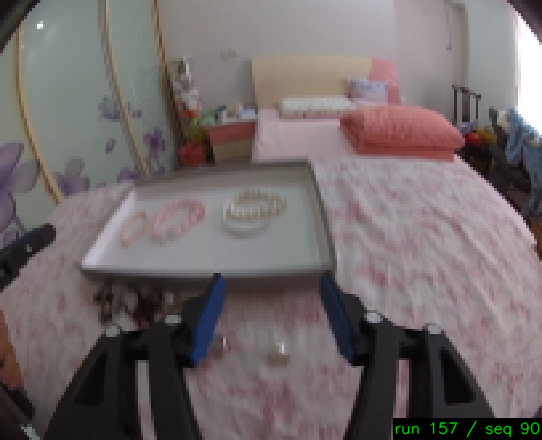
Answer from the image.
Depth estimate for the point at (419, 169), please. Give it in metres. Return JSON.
{"result_m": 0.346}
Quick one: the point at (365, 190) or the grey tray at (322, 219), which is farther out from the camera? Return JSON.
{"result": "point at (365, 190)"}
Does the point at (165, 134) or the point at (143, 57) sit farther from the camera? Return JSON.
{"result": "point at (165, 134)"}
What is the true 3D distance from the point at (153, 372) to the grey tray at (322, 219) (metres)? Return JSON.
{"result_m": 0.214}
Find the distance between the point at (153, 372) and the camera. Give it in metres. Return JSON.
{"result_m": 0.045}
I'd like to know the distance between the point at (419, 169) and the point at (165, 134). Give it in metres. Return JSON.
{"result_m": 2.115}
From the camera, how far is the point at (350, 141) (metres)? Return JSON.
{"result_m": 1.200}
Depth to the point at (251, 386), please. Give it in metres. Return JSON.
{"result_m": 0.129}
